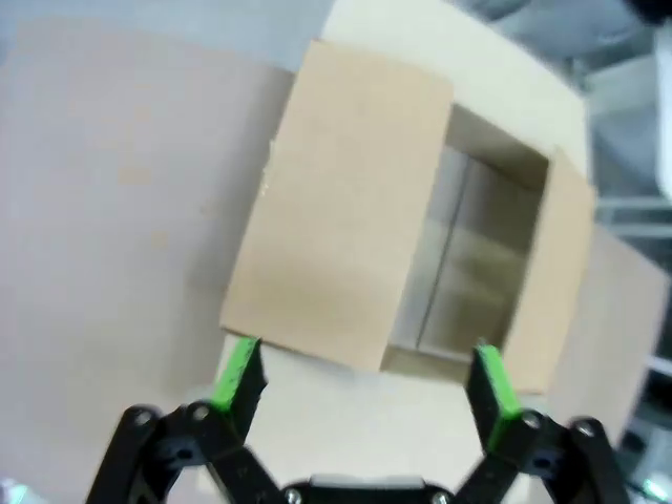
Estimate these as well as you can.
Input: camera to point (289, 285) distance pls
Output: 279 millimeters
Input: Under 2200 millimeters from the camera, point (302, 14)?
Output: yes
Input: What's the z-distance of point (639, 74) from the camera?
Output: 1201 millimeters
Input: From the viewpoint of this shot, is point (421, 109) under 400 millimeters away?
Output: yes
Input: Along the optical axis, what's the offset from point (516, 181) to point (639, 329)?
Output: 121 millimeters
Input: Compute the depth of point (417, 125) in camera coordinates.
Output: 278 millimeters
